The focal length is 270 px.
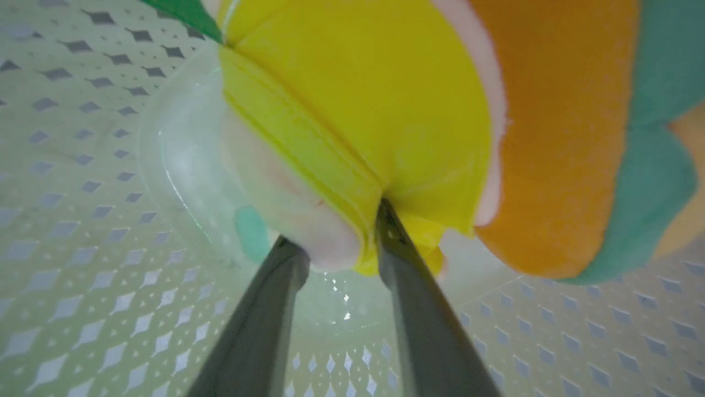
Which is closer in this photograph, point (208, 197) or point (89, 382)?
point (89, 382)

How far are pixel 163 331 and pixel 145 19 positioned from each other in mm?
138

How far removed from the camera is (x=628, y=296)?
113 millimetres

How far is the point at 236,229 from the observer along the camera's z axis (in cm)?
15.9

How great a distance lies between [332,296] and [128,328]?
10.7 centimetres

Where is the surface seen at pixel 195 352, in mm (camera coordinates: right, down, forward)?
(-79, 83, 138)

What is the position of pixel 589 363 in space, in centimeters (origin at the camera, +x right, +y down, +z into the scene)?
(10.3, 7.2, 10.8)

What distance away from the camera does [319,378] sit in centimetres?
15.7

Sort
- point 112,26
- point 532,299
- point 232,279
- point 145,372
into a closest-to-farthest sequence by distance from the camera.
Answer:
point 112,26, point 145,372, point 532,299, point 232,279

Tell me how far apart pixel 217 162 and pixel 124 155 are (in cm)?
4.3

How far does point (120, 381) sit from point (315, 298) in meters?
0.102

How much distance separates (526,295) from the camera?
0.473 feet

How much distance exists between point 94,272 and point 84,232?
0.018 meters

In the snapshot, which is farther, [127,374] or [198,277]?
[198,277]

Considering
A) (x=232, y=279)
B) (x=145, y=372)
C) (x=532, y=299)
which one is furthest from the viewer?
(x=232, y=279)

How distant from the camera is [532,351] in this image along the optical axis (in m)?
0.124

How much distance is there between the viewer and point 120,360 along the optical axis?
0.355ft

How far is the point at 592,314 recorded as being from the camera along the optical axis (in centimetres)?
11.9

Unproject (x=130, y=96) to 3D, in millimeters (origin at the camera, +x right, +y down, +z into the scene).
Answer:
(-100, -45, 121)

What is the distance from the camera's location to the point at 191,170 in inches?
5.82

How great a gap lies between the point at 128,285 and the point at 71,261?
0.085 ft

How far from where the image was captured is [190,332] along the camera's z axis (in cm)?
14.1

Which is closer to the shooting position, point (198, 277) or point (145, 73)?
point (145, 73)
